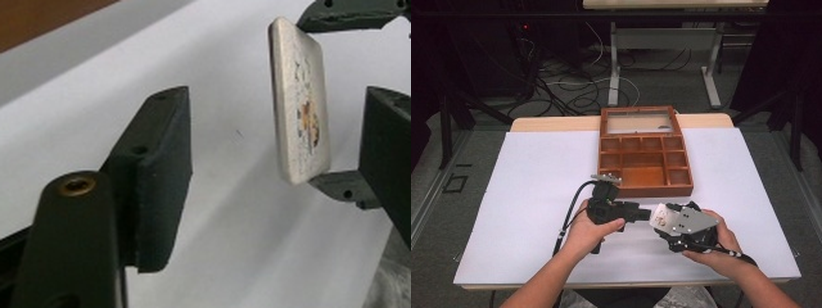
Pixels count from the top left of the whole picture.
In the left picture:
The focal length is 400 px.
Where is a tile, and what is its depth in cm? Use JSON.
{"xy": [300, 101], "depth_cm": 14.4}
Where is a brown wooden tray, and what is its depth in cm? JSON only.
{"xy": [0, 15], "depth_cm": 15.7}
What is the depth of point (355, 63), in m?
0.34
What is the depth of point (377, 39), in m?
0.38
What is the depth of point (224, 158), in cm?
22.3
